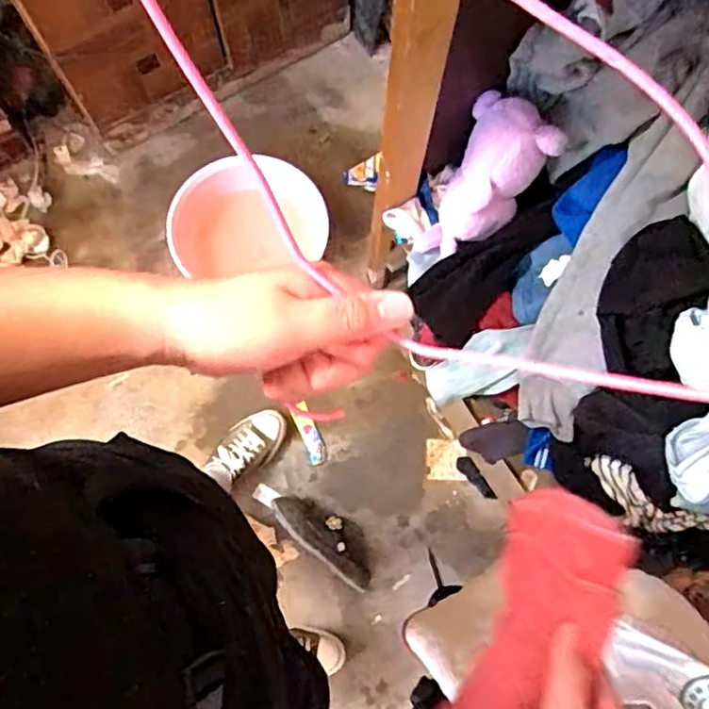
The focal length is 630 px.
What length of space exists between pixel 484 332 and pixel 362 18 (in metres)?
1.116

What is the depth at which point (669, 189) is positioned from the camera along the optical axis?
0.824m

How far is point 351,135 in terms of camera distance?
5.585ft

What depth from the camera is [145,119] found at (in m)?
1.615

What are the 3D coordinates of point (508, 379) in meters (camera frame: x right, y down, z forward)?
(0.231, 0.037, 0.943)

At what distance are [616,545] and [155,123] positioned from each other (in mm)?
1562

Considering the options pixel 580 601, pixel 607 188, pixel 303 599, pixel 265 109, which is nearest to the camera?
pixel 580 601

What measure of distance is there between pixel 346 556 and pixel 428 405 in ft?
1.301

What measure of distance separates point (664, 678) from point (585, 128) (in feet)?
2.320

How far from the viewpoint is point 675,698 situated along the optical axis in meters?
0.624

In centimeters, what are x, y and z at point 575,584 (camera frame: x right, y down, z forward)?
(15.4, 16.0, 43.9)

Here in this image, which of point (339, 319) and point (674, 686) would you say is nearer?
point (339, 319)

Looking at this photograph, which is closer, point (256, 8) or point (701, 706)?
point (701, 706)

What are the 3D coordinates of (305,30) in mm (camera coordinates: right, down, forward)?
(-129, -843, 1637)

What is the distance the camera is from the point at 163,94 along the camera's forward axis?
158.7cm

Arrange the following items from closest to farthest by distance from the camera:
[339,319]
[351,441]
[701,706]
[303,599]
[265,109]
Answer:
[339,319] < [701,706] < [303,599] < [351,441] < [265,109]

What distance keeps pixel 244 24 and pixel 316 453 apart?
1067 mm

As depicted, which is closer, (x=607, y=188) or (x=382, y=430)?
(x=607, y=188)

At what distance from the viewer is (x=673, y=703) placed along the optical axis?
2.050ft

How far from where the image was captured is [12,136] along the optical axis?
1.540 metres

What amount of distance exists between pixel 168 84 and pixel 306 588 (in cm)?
124.2

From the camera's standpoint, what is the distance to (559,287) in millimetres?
900

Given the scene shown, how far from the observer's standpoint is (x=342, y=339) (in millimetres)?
339
